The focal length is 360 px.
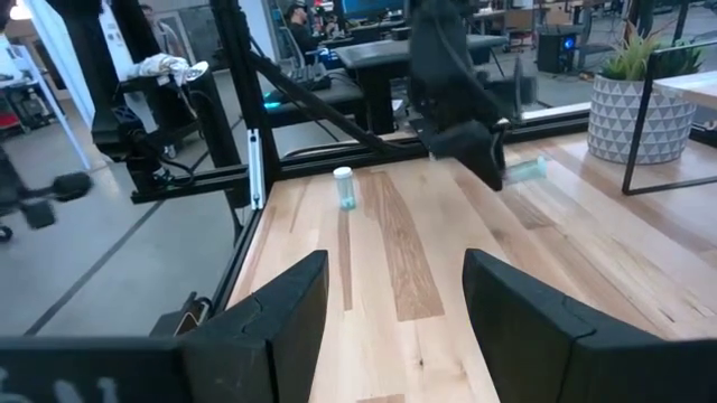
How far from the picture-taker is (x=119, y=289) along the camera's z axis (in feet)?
6.264

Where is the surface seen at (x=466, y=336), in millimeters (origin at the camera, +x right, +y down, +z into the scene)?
(92, 119, 323)

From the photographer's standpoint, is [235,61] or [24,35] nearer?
[235,61]

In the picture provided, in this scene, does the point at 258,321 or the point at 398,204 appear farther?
the point at 398,204

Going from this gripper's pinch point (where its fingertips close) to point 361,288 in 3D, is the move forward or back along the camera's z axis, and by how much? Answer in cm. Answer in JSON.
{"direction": "forward", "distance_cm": 29.2}

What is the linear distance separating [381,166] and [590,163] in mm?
350

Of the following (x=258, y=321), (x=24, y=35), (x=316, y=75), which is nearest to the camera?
(x=258, y=321)

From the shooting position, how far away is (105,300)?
6.033 ft

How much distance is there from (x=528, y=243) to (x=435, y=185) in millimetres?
202

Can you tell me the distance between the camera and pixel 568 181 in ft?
1.759

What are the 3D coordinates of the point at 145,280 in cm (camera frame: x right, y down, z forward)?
(-118.3, 41.7, 194.7)

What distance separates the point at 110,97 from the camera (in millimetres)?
597

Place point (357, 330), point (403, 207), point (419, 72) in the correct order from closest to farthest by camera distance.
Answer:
1. point (357, 330)
2. point (419, 72)
3. point (403, 207)

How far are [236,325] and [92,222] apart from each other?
10.955ft

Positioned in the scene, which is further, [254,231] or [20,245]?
[20,245]

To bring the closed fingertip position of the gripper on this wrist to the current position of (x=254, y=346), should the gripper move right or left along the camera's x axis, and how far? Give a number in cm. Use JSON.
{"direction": "left", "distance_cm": 2.7}

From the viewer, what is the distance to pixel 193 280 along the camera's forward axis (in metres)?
1.884

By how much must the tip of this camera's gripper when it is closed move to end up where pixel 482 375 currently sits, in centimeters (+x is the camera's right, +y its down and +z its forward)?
(8.4, 11.9, 17.8)

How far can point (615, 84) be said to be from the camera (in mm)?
524

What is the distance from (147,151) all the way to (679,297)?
2.621ft

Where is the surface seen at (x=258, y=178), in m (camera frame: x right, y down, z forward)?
(-0.183, -0.043, 0.630)

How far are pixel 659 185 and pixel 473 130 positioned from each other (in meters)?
0.314

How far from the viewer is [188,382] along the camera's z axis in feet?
0.125

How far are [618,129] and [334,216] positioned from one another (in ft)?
1.474

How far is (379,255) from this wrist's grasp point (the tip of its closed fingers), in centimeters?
34.2

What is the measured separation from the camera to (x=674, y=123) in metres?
0.509

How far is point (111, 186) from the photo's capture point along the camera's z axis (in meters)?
3.337
